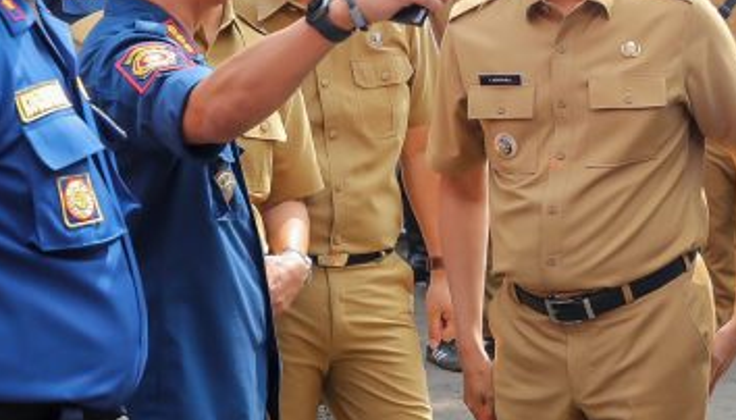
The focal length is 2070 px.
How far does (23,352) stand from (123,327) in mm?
183

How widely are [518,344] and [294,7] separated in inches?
47.2

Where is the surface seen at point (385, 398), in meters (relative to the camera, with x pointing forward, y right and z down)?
(5.13, 0.04, 0.47)

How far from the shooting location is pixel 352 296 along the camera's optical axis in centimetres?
516

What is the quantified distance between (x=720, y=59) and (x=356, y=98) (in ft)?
3.56

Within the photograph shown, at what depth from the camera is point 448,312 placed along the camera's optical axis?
16.9ft

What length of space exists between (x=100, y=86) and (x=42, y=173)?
0.75 meters

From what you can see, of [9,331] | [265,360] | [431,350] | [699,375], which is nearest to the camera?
[9,331]

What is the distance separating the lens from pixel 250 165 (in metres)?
4.63

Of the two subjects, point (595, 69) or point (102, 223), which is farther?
point (595, 69)

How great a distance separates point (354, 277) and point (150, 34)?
1520 mm

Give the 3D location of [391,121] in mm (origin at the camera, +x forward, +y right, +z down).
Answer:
(5398, 62, -231)

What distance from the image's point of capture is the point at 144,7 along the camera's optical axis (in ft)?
12.9

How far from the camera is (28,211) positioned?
3076 millimetres

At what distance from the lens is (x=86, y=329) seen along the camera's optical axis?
3.10 meters

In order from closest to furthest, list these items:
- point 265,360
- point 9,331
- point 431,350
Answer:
1. point 9,331
2. point 265,360
3. point 431,350

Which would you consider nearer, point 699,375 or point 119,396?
point 119,396

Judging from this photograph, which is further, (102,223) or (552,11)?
(552,11)

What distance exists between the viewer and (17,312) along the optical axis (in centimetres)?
305

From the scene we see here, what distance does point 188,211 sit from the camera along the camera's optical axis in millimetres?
3771

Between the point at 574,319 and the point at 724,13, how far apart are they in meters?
5.23

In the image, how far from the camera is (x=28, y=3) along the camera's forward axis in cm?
327

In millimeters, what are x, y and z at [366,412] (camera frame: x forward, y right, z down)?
(5135, -2, 502)
